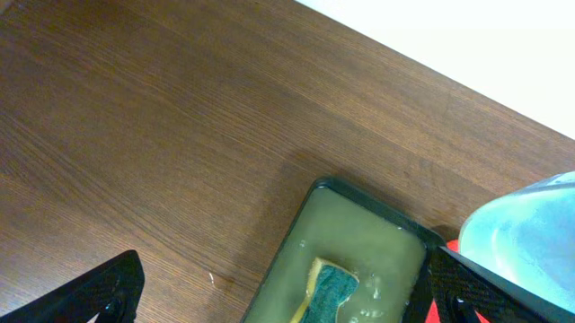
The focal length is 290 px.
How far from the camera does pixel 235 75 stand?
16.78 inches

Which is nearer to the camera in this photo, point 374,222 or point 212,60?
point 374,222

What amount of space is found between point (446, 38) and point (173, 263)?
47.3cm

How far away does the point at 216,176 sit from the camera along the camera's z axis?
38.5cm

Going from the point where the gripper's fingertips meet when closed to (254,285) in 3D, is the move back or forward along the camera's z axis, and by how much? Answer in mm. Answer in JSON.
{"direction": "forward", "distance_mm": 262}

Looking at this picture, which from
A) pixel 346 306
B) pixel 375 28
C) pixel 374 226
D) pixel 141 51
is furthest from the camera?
pixel 375 28

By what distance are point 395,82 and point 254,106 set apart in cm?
22.4

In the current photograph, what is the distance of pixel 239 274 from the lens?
35.8 cm

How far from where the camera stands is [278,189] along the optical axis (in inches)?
15.37

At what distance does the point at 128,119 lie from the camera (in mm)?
391

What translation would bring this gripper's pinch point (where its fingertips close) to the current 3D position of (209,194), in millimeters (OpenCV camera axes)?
(-101, 8, 283)

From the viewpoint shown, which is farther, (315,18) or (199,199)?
(315,18)

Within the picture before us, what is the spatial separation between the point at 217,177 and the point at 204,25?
0.779 feet

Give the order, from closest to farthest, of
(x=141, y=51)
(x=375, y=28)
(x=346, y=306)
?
(x=346, y=306)
(x=141, y=51)
(x=375, y=28)

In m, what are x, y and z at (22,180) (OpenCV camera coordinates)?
(-0.328, 0.023, 0.356)

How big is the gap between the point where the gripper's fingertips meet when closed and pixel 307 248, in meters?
0.287

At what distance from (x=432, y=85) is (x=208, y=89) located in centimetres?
34.7

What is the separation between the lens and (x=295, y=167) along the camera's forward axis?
1.316 ft

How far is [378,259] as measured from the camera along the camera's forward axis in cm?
37.7

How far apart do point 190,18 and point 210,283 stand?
0.381 meters

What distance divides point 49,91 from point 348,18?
17.36 inches

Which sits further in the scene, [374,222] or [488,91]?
[488,91]

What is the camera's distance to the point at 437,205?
41.1cm

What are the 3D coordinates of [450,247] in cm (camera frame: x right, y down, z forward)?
(21.4, 11.2, 38.3)

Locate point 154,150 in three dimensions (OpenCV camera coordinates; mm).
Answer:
(-176, -16, 385)

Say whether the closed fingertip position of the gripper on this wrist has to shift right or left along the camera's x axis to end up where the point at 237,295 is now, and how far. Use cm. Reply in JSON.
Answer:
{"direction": "left", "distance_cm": 6.0}

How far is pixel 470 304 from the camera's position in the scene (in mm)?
76
